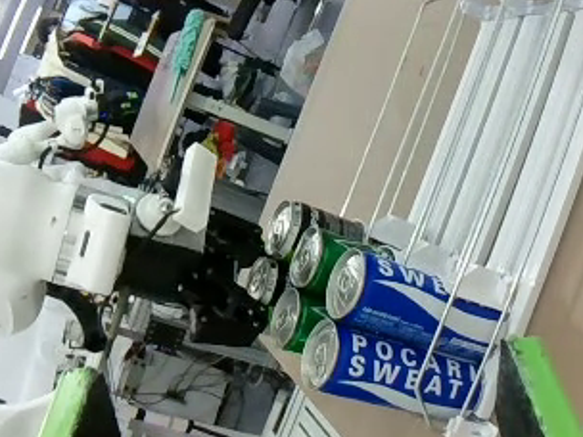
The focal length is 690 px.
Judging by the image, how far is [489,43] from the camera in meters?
0.663

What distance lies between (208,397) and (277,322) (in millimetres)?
3032

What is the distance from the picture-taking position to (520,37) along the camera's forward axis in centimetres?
61.9

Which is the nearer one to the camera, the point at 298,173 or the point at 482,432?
the point at 482,432

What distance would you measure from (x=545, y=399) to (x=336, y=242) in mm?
420

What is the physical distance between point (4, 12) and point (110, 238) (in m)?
5.012

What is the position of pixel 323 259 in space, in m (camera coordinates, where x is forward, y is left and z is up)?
(0.539, -0.024, -0.032)

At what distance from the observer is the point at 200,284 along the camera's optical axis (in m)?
0.597

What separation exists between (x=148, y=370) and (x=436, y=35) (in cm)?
284.1

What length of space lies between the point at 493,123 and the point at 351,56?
0.441 m

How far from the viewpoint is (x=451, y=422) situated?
19.54 inches

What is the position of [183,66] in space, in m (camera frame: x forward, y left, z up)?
(2.515, 0.404, 0.559)

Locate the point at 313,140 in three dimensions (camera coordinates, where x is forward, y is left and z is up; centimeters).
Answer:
(104.5, -3.3, 11.7)

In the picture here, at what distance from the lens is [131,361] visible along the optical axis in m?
3.275

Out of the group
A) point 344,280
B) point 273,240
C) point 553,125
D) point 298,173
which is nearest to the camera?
point 344,280

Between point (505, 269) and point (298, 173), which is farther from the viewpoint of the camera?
point (298, 173)

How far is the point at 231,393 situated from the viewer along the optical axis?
345.2 centimetres

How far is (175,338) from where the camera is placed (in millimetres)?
2820

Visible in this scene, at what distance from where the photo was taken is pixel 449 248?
62.2cm

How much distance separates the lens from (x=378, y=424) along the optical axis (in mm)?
642

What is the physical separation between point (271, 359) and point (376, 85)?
82.68 inches

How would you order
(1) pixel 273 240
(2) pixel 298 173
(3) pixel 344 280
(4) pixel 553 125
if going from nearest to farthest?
(3) pixel 344 280, (4) pixel 553 125, (1) pixel 273 240, (2) pixel 298 173
